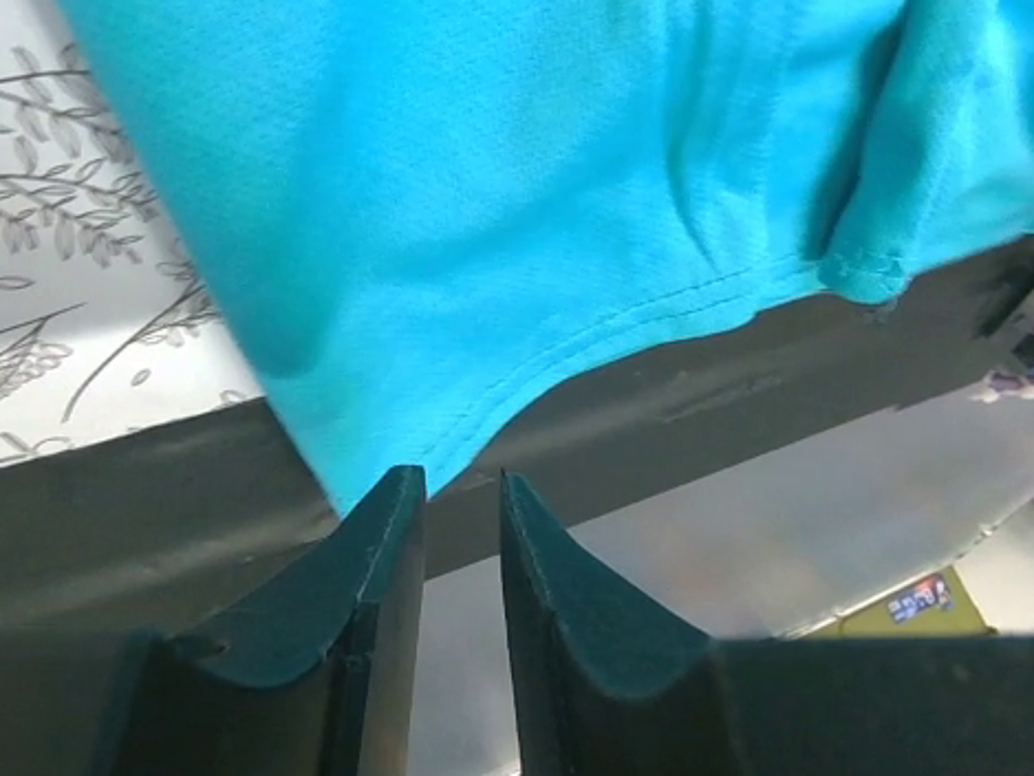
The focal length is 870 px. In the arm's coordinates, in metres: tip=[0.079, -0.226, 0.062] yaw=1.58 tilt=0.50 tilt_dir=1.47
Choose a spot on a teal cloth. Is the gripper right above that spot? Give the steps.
Teal cloth: pixel (492, 124)
Where the gripper would land: (361, 336)
Gap right in the picture ≈ 0.029 m
Gap up in the picture ≈ 0.039 m
Picture right, in the arm's axes = (cos(yaw), sin(yaw)) = (cos(1.58), sin(1.58)) = (-0.009, 1.000)
Picture up, in the arm's axes = (-sin(yaw), cos(yaw)) = (-1.000, -0.009)
Move = gap right × picture right + gap up × picture up = 0.029 × (-0.009, 1.000) + 0.039 × (-1.000, -0.009) = (-0.039, 0.029) m
New position = tip + move = (0.079, -0.226) + (-0.039, 0.029) = (0.040, -0.197) m
Length of the move = √((-0.039)² + 0.029²) = 0.049 m
Lined up (within 0.02 m)? 0.049 ≥ 0.02, so no
